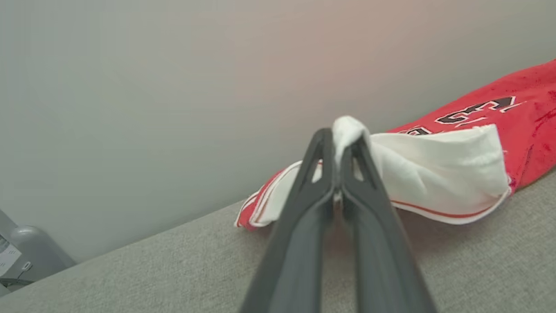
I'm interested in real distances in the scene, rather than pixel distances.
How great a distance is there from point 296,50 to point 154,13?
15.7cm

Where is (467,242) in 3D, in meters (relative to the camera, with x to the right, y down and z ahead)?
(0.118, 0.054, 0.203)

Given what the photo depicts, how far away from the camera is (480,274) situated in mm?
187

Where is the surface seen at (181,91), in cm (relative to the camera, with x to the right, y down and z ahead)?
(-11.1, -7.8, 40.5)

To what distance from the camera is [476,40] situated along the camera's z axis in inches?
17.58

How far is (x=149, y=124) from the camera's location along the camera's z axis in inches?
16.71

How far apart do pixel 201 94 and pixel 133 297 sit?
23.7cm

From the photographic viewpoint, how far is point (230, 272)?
0.235 metres

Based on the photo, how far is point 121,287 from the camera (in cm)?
25.0

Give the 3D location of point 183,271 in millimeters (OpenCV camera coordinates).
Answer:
(-63, 76, 247)

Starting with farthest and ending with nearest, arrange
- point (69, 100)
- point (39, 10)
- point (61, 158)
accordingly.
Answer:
point (61, 158), point (69, 100), point (39, 10)

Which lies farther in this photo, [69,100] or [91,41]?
[69,100]

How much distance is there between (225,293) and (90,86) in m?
0.288

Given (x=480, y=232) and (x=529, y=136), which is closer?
(x=480, y=232)

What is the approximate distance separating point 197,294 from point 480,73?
1.623ft

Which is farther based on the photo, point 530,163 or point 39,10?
point 39,10

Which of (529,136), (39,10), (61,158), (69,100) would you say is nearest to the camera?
(529,136)

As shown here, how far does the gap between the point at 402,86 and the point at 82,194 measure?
1.478 ft

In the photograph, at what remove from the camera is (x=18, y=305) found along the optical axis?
0.266 meters

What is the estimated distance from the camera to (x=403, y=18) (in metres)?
0.399

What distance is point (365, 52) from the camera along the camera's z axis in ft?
1.362

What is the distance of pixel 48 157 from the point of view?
17.16 inches

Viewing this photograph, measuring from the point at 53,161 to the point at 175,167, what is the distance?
5.44 inches
